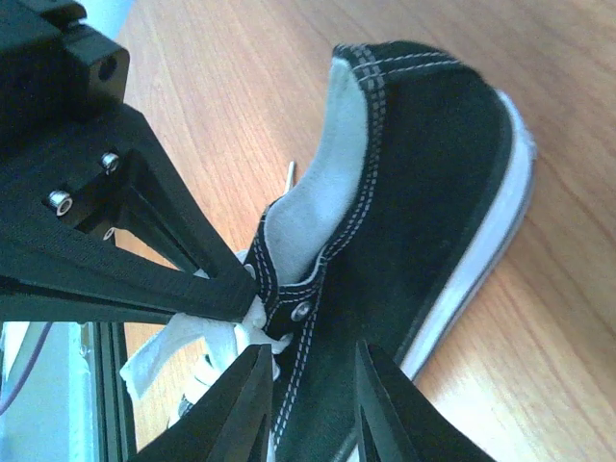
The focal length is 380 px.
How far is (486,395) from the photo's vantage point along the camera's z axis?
12.8cm

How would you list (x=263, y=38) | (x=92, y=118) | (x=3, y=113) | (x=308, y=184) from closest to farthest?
1. (x=3, y=113)
2. (x=92, y=118)
3. (x=308, y=184)
4. (x=263, y=38)

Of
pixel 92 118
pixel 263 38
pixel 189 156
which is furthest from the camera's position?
pixel 189 156

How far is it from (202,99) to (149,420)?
0.840 ft

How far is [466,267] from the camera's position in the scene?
0.12 meters

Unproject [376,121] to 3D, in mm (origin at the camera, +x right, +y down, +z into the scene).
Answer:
(20, -31, 109)

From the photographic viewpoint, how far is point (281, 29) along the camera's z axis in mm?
251

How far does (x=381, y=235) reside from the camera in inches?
5.21

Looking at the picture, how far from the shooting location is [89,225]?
13.0cm

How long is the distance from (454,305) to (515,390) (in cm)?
3.3

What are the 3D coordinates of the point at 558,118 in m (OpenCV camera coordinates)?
(0.085, -0.038, 0.127)

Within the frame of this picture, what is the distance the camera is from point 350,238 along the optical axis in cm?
14.2

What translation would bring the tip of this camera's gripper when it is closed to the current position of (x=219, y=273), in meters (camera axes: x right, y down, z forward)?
(-0.031, -0.019, 0.031)

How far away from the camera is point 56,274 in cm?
9.7

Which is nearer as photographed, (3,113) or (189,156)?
(3,113)

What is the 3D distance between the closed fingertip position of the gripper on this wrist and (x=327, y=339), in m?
0.05

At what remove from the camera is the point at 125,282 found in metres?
0.10

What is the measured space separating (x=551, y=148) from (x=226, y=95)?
0.747ft

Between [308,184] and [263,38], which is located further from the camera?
[263,38]

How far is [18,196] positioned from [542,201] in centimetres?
15.5

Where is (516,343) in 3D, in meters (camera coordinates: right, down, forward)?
(0.069, 0.038, 0.124)

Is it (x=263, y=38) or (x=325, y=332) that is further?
(x=263, y=38)

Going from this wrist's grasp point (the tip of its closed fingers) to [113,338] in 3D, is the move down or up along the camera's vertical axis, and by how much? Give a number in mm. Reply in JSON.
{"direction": "down", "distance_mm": 69}

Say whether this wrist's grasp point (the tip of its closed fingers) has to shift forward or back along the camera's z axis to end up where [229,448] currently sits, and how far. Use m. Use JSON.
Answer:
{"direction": "back", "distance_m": 0.035}

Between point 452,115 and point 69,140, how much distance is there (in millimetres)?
113

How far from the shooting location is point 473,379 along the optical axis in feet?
0.43

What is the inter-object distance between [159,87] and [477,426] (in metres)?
0.40
